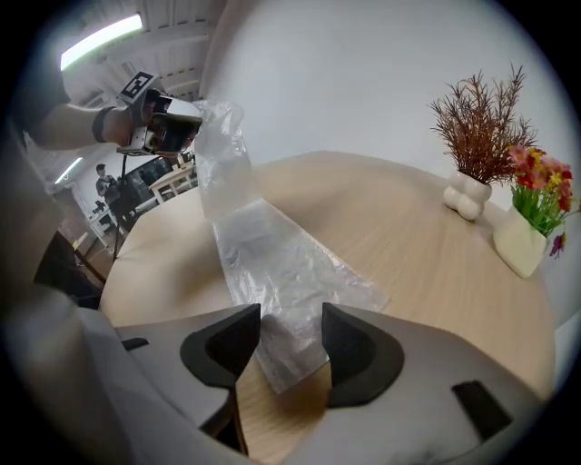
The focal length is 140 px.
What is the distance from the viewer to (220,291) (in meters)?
0.130

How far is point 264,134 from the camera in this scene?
123.1cm

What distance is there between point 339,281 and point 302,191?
22.9 centimetres

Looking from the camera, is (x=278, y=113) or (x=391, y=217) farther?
(x=278, y=113)

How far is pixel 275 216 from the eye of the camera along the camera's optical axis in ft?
0.759

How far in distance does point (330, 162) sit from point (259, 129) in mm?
1191

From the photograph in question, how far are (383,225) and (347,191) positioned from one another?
0.130m

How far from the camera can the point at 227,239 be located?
198 mm

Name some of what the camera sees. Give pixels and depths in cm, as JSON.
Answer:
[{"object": "bag", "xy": [273, 264], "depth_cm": 15.3}]

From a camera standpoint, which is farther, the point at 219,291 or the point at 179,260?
the point at 179,260

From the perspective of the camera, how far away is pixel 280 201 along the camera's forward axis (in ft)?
0.907

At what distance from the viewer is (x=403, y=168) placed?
421 millimetres

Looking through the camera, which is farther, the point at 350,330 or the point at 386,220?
the point at 386,220

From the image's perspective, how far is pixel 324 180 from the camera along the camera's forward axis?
1.136 ft

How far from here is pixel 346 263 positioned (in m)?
0.142

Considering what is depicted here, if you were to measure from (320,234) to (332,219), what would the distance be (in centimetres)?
4.2

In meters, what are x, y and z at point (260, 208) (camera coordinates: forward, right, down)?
(0.261, -0.059, -0.047)

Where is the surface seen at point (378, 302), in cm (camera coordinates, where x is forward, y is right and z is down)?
(10.3, 7.8, 6.3)
